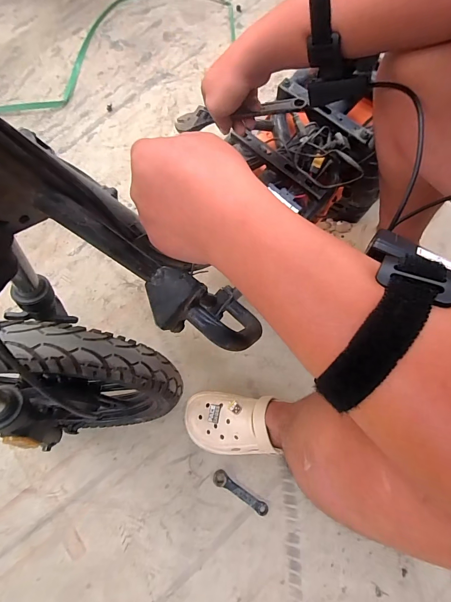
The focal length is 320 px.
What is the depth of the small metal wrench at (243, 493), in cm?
64.4
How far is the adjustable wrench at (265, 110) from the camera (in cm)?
47.5
